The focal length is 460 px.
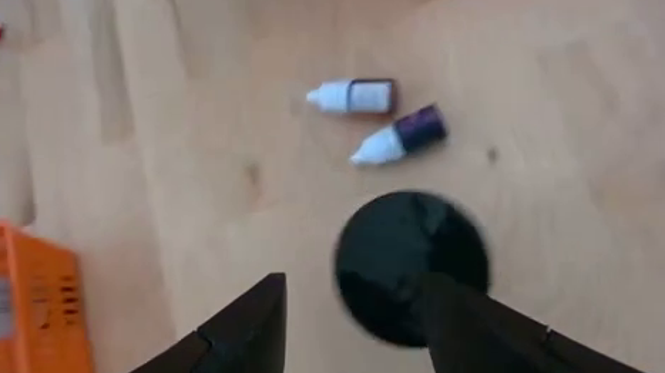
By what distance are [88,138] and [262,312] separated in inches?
11.09

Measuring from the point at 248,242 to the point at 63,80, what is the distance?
7.57 inches

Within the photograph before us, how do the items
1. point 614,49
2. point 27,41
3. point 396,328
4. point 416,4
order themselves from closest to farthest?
1. point 396,328
2. point 614,49
3. point 416,4
4. point 27,41

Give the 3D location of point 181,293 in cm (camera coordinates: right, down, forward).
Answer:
(-9.1, 6.4, 26.8)

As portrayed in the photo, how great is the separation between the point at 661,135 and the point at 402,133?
114 millimetres

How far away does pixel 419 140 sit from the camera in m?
0.23

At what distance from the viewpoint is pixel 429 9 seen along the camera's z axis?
0.838 feet

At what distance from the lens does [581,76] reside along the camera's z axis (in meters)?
0.23

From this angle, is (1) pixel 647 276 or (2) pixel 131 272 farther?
(2) pixel 131 272

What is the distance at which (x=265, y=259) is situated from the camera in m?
0.26

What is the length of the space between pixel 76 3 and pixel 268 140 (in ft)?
0.64

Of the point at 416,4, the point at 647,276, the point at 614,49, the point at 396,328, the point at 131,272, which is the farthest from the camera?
the point at 131,272

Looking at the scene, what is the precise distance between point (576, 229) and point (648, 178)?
0.04 m

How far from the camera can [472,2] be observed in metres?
0.25

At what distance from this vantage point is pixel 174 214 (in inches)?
10.97

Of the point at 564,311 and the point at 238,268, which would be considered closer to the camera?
the point at 564,311

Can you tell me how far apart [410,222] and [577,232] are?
0.12m

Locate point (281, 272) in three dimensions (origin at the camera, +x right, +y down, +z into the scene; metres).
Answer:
(-0.029, 0.048, 0.253)

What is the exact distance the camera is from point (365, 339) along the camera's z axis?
23.3 cm

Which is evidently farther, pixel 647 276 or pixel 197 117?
pixel 197 117

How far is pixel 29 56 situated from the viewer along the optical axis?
13.30 inches

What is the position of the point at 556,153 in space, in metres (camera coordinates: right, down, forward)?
(0.106, -0.016, 0.225)

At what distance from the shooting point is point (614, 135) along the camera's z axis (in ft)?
0.72
